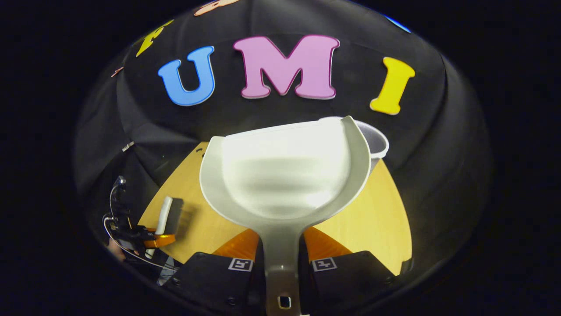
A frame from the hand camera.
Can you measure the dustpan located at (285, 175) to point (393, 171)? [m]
approximately 0.846 metres

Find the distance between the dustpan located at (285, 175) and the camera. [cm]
approximately 16.5 centimetres

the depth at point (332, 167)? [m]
approximately 0.155 metres

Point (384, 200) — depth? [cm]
approximately 41.3 centimetres

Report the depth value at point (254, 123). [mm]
approximately 524 millimetres

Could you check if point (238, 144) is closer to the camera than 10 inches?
yes

